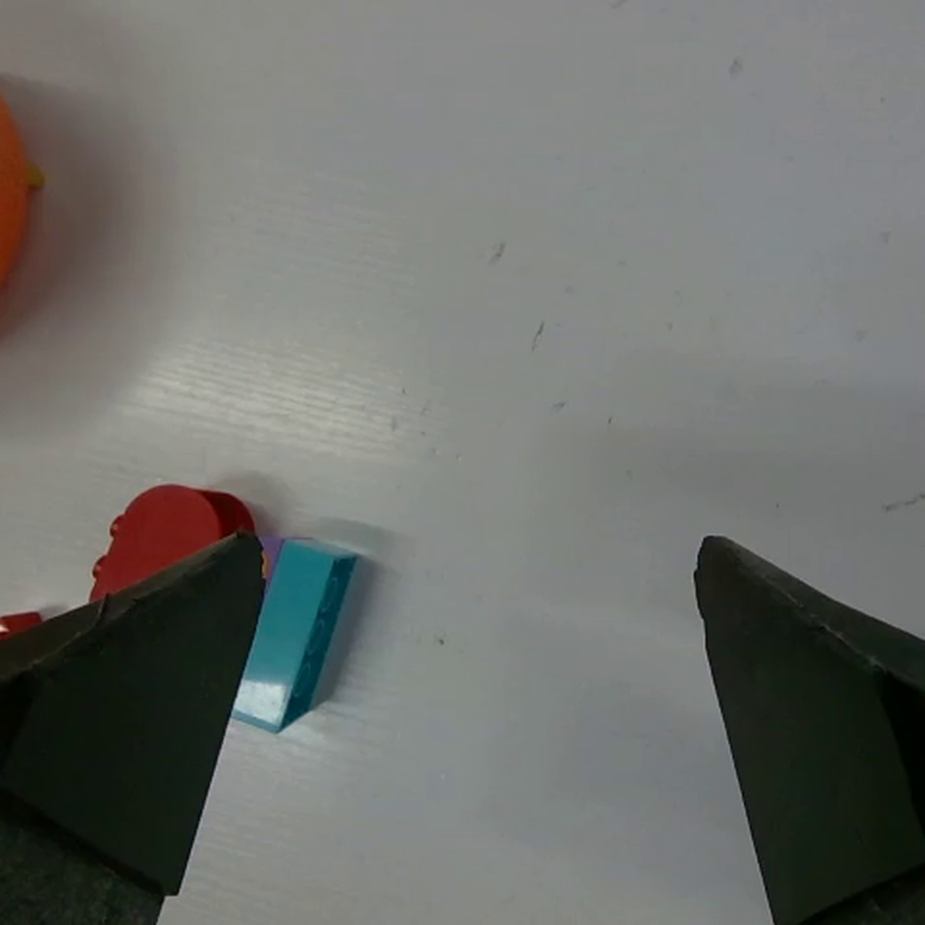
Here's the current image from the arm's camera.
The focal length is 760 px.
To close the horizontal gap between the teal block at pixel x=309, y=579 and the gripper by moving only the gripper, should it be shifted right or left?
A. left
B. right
A
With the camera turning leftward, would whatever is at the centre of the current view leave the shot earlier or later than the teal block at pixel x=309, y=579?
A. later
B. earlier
B
